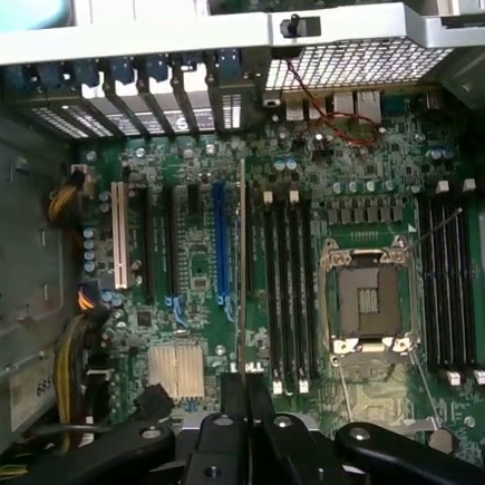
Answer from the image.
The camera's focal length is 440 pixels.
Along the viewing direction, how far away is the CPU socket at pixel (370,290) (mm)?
That's 354 mm.
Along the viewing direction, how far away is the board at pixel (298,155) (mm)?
That's 360 mm.
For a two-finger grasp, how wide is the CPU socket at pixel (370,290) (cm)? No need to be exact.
Roughly 7 cm.
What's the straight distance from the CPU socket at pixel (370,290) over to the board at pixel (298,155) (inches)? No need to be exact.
5 in or so.
